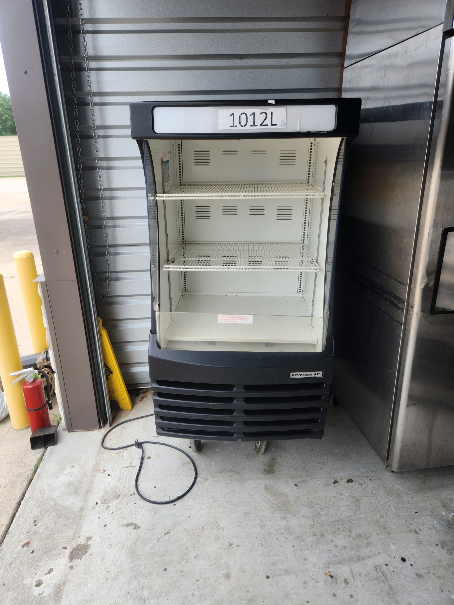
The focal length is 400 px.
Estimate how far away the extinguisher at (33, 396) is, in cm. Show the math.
Edge pixels: (26, 368), (48, 426)
True span ≈ 32.8 cm
Span in pixels = √((48 − 26)² + (426 − 368)²) = 62 px
Depth = focal length × true span ÷ span in pixels = 400 × 32.8 ÷ 62 = 211.6 cm
